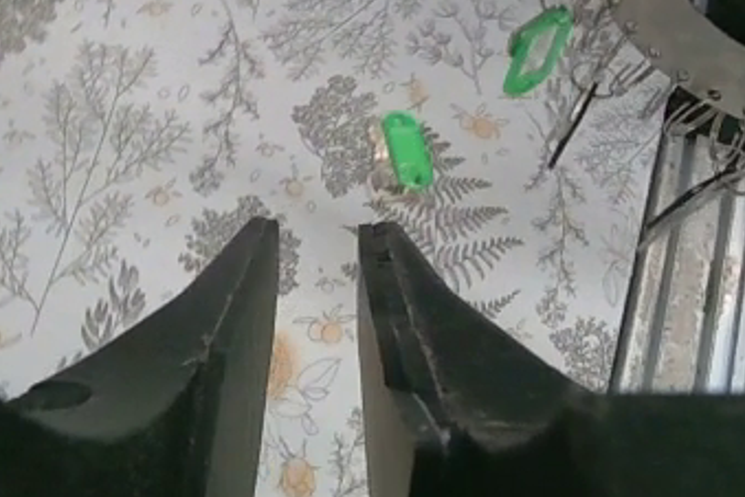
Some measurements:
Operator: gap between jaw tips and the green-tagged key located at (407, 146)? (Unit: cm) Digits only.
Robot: 34.5
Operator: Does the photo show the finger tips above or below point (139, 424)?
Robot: above
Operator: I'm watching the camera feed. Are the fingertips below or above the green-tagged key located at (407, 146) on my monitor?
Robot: below
